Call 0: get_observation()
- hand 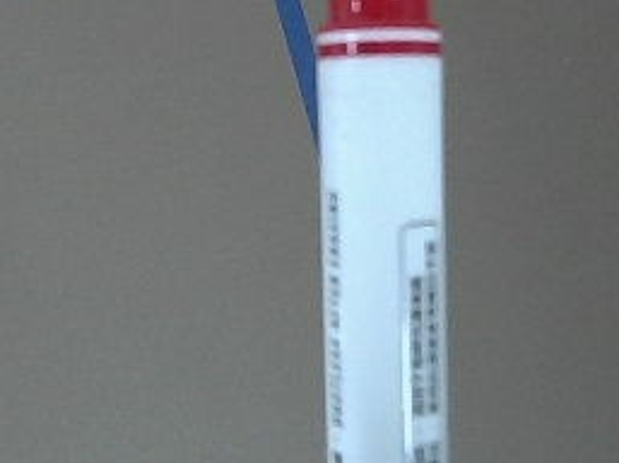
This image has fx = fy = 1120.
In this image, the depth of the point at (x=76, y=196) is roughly 47.6 cm.
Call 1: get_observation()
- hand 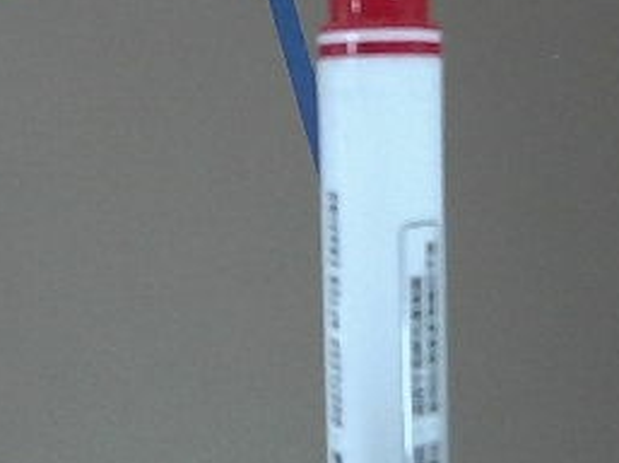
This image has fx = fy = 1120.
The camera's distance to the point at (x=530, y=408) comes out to 45.7 cm.
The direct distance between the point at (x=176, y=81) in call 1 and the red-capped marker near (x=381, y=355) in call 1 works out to 34.7 cm.
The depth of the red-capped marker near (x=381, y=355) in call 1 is 12.6 cm.
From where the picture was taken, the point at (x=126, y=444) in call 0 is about 49.6 cm away.
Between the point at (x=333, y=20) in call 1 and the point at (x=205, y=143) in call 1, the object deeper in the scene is the point at (x=205, y=143) in call 1.
